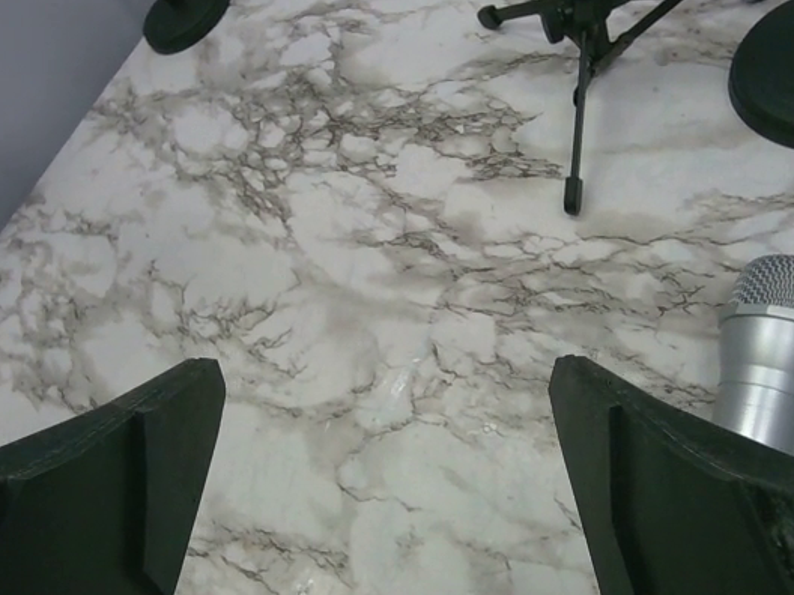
If the stand at column 575, row 14 were slid to the silver microphone, which way would it move in the image, down or up?
Options: up | down
down
What horizontal direction, left or right, takes the silver microphone to the stand at column 575, row 14 in this picture?
Options: right | left
left
